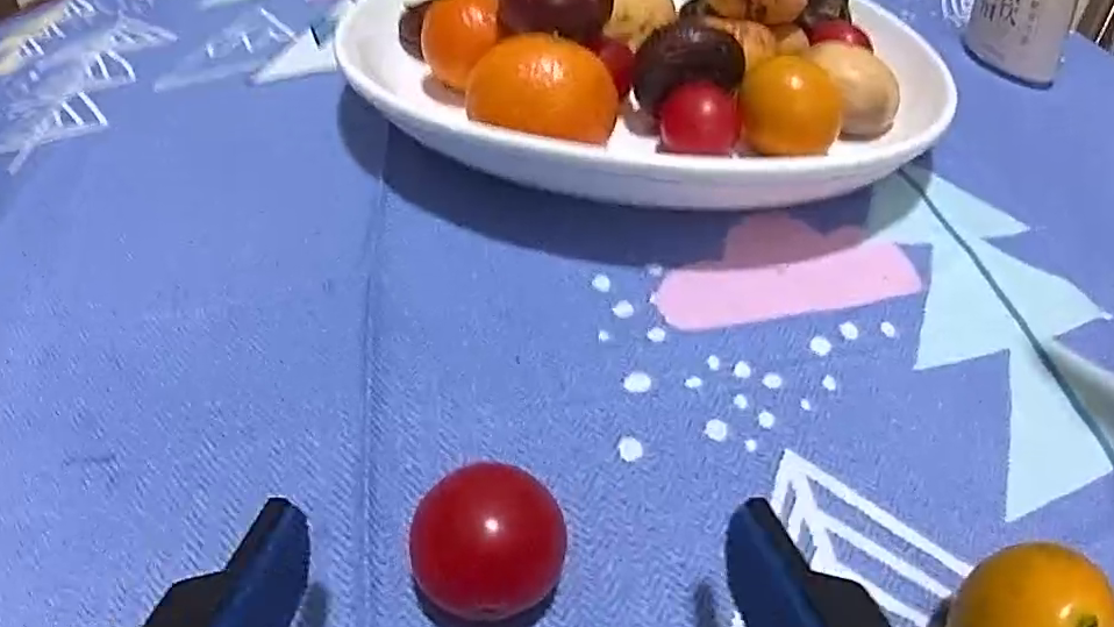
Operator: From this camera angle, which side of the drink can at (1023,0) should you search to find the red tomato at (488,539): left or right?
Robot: left
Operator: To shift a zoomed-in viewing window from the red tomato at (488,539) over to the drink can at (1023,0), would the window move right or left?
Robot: right
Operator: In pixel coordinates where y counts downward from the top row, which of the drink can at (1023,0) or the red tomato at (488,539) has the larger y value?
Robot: the red tomato
